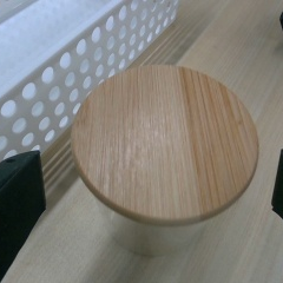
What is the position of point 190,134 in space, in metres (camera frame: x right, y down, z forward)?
(0.018, -0.002, 0.093)

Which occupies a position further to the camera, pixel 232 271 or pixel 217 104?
pixel 232 271

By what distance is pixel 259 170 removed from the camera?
18.1 cm

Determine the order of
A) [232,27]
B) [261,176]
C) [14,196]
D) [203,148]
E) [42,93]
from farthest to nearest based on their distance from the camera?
[232,27] → [261,176] → [42,93] → [203,148] → [14,196]

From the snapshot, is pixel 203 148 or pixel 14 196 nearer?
pixel 14 196

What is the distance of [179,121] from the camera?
0.10 meters

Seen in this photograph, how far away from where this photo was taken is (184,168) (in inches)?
3.35

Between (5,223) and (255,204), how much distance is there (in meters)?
0.15

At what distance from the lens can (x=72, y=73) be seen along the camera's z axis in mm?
158

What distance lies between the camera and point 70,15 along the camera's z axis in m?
0.27

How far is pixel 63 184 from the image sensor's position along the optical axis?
0.564 ft

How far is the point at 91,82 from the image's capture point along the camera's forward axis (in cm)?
18.3

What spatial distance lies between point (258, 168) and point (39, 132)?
0.495ft

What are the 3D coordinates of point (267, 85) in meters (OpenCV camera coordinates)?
(0.110, -0.049, 0.224)

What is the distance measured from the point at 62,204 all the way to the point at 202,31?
21.4cm

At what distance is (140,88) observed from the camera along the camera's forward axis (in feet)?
0.35

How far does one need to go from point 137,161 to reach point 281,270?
0.12 m
